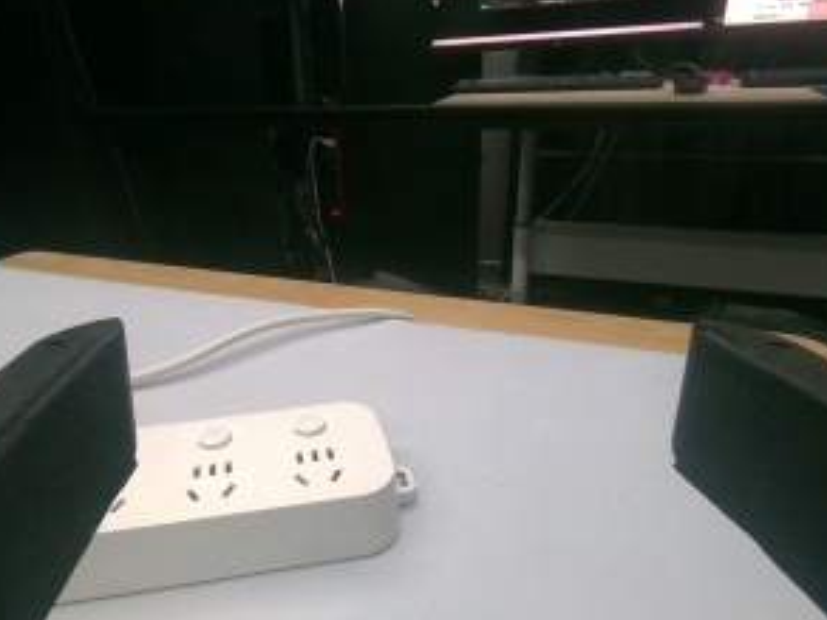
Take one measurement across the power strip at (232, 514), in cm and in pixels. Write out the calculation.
Physical size ≈ 6.7 cm
Endpoints: (218, 421), (242, 575)
Size in the image = sqrt((242 - 218)^2 + (575 - 421)^2) = 156 px
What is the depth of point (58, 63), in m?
1.345
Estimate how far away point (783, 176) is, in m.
1.747
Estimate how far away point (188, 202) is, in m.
1.675
